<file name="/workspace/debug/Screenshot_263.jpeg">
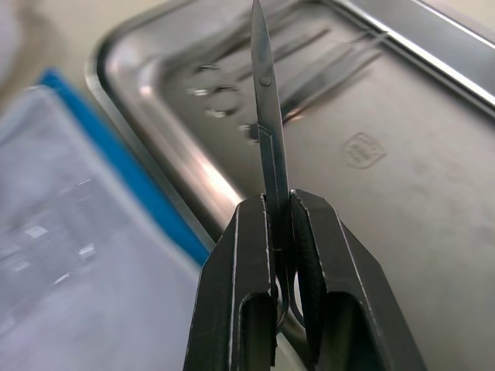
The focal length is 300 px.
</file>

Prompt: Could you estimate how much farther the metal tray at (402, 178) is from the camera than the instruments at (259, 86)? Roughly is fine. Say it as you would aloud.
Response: seven centimetres

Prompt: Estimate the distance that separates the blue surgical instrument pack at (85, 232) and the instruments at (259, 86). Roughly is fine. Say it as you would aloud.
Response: eleven centimetres

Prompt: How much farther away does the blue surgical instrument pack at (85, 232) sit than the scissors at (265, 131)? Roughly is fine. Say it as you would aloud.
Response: four centimetres

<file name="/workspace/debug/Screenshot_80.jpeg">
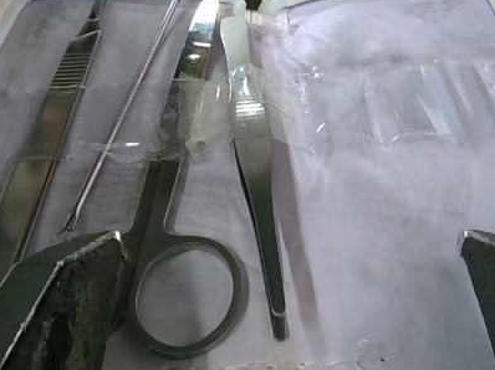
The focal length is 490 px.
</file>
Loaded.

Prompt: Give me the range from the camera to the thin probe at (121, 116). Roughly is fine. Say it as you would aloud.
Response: thirteen centimetres

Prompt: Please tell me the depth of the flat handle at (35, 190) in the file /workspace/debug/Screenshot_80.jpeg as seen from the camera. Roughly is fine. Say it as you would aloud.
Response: eleven centimetres

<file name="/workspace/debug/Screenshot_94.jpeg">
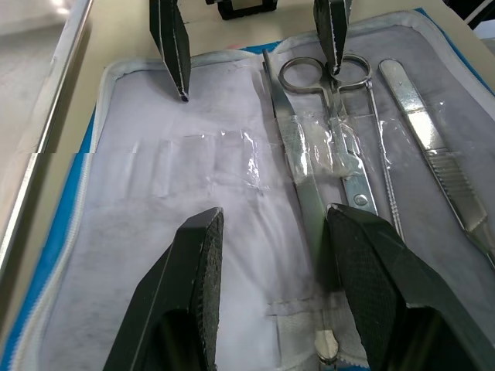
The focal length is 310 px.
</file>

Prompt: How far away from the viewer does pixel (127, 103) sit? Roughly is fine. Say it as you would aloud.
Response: fifteen centimetres

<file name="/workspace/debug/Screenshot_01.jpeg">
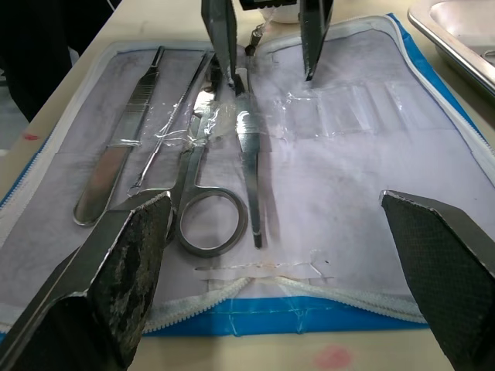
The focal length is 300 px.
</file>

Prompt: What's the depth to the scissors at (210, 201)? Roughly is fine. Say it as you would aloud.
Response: ten centimetres

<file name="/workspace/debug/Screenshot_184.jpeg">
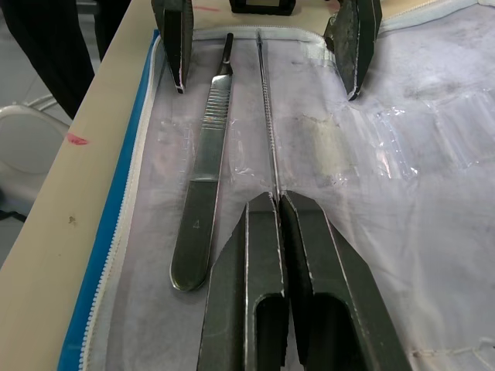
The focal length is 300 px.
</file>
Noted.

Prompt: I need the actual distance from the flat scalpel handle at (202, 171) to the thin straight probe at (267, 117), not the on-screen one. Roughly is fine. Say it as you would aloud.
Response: four centimetres

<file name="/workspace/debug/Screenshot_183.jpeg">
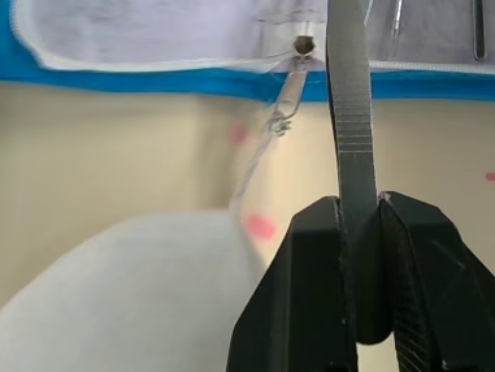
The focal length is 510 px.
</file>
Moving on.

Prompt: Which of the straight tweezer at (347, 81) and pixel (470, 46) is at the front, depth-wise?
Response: the straight tweezer at (347, 81)

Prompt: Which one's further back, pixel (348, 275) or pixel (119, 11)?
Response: pixel (119, 11)

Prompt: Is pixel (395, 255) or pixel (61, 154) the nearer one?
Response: pixel (395, 255)

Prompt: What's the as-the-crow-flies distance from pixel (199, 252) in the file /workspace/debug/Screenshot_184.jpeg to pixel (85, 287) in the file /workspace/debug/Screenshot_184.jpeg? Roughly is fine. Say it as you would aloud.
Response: four centimetres

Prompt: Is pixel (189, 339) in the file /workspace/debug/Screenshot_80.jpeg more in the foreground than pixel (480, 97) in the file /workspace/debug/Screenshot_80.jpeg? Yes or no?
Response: yes

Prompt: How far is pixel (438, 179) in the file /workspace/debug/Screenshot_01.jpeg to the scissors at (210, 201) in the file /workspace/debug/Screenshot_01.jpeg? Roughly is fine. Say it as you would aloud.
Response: eight centimetres

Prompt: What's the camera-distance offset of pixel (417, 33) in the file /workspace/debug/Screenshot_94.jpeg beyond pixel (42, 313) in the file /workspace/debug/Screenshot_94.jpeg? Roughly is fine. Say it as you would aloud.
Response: six centimetres

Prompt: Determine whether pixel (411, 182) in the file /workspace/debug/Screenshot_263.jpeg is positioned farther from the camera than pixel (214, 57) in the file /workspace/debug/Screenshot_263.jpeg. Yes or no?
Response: no

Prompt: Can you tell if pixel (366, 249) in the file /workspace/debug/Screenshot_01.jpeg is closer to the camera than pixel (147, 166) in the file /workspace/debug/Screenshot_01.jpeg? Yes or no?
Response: yes

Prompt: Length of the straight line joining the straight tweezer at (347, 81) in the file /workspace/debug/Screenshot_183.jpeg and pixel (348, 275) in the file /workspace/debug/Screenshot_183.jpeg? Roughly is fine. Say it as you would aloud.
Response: four centimetres

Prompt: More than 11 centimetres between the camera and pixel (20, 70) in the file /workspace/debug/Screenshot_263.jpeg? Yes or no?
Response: yes

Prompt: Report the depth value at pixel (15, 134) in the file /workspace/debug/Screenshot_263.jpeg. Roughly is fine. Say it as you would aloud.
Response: seventeen centimetres

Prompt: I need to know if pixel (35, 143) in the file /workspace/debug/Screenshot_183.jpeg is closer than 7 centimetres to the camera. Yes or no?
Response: no

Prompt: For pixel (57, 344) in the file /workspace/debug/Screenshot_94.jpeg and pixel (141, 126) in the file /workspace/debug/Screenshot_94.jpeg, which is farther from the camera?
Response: pixel (141, 126) in the file /workspace/debug/Screenshot_94.jpeg

